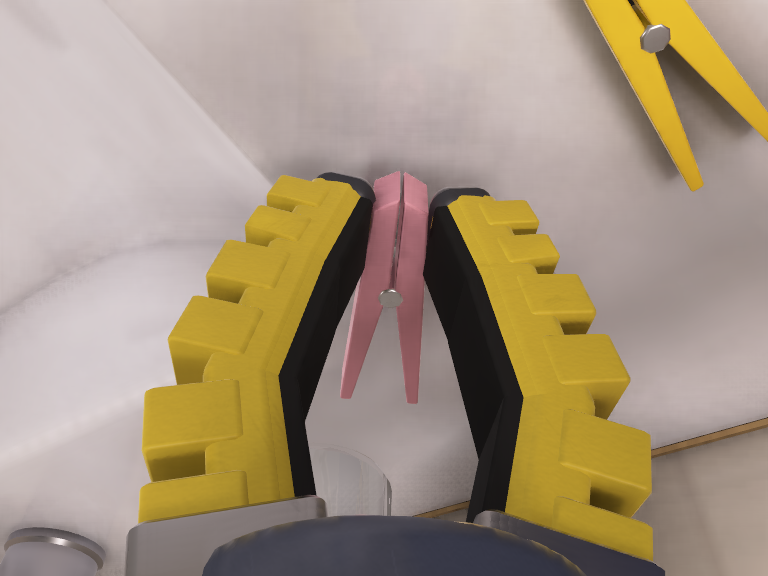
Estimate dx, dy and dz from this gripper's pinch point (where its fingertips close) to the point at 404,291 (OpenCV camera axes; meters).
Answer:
(0.002, 0.004, 0.016)

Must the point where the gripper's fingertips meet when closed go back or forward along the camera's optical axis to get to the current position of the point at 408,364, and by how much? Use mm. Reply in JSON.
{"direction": "forward", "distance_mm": 33}

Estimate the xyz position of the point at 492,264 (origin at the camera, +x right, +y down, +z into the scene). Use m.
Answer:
(0.019, -0.004, 0.110)

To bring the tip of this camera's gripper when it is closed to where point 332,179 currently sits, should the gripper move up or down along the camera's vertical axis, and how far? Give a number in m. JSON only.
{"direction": "up", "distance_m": 0.018}

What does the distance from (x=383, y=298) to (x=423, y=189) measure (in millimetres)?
26

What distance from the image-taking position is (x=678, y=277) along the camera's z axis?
0.579ft

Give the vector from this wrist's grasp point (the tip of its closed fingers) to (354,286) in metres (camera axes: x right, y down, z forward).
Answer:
(-0.009, 0.003, 0.006)

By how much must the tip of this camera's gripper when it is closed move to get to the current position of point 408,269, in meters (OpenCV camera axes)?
(0.003, 0.000, 0.012)

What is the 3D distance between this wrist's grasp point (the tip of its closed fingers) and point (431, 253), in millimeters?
9

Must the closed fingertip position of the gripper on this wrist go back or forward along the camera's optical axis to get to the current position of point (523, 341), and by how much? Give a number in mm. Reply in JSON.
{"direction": "back", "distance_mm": 25}

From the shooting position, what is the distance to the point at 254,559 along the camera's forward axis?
0.061 metres

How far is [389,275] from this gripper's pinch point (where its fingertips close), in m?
0.014

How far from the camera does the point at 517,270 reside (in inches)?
4.29

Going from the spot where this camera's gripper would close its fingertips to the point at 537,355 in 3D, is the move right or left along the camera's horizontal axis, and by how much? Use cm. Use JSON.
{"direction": "right", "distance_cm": 2.1}

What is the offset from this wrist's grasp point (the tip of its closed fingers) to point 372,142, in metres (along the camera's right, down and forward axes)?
(-0.005, -0.031, 0.027)

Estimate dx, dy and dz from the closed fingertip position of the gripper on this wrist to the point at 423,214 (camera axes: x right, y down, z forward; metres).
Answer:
(0.005, -0.011, 0.001)

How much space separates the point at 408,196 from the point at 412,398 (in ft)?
0.207

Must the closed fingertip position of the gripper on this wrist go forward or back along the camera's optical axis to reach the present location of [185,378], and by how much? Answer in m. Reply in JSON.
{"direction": "back", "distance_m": 0.027}

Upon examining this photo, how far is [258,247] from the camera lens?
105 mm
